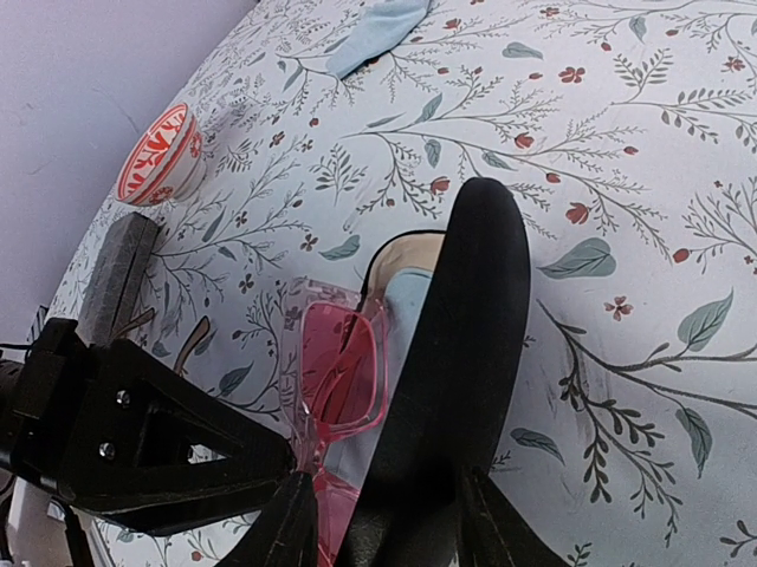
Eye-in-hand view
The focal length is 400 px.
gripper translation to the light blue cloth at <387, 23> (inches) = right 0.2 / up 6.4 / forward 12.3
